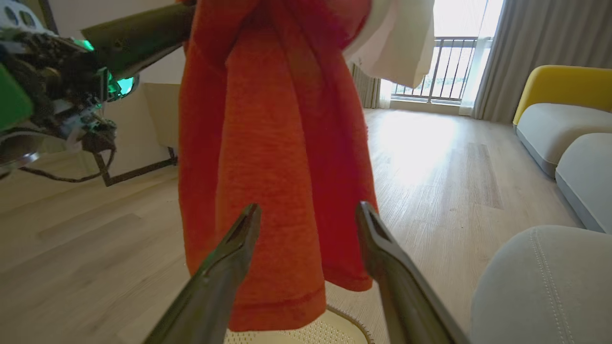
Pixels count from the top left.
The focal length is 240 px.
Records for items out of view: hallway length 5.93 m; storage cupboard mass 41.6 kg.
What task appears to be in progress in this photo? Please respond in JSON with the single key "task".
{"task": "handling cloth items above a light-coloured, basket-like container"}

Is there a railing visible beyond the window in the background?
Yes, a railing is visible beyond the window.

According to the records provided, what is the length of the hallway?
The length of the hallway is recorded as 5.93 m.

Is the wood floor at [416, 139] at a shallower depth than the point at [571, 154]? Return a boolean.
False

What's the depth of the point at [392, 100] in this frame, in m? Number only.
3.42

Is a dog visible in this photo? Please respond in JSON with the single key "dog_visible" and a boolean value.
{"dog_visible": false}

